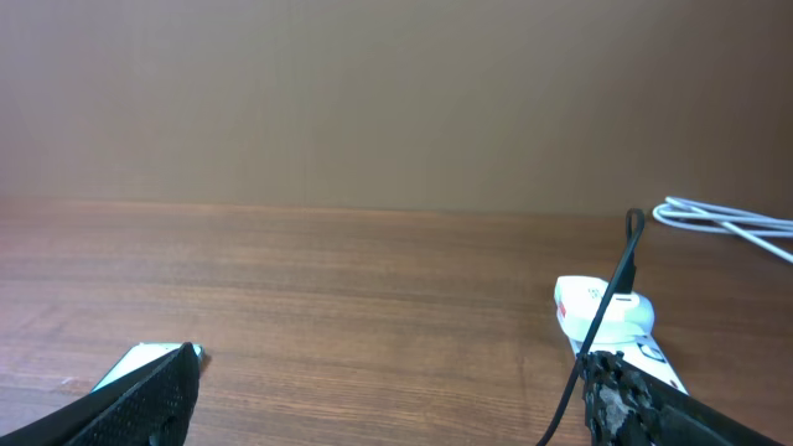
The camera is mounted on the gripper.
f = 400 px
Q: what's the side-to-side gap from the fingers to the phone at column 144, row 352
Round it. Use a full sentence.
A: The arm's lateral step to align the jaws with the phone at column 144, row 352 is 22 centimetres left.
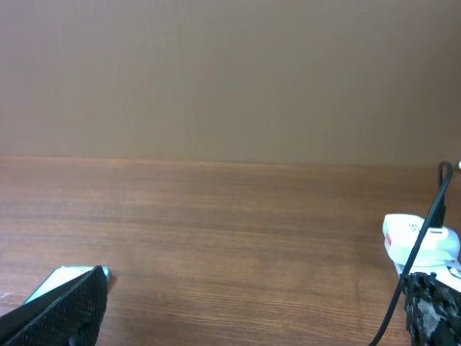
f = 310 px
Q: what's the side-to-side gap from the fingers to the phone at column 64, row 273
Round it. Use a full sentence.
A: The arm's lateral step to align the jaws with the phone at column 64, row 273 is 22 centimetres left.
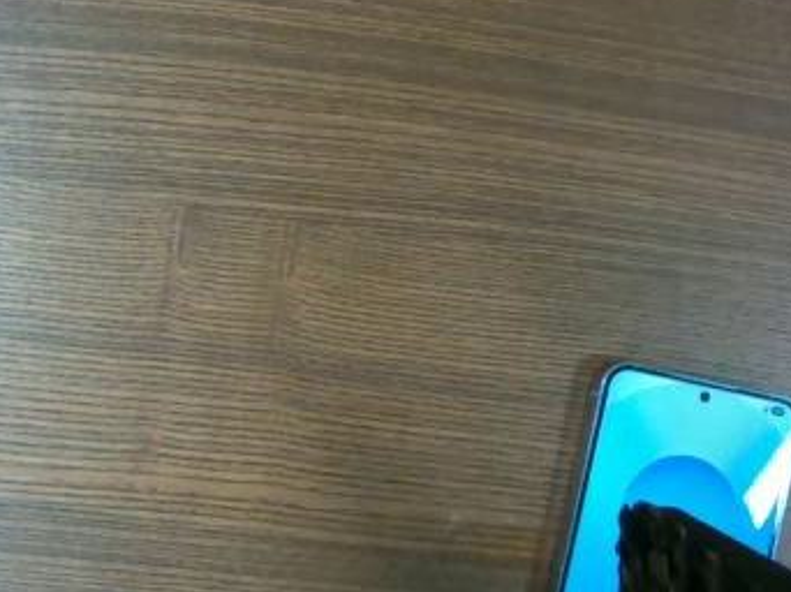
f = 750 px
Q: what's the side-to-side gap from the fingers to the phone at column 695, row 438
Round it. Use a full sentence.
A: The arm's lateral step to align the jaws with the phone at column 695, row 438 is 14 centimetres right.
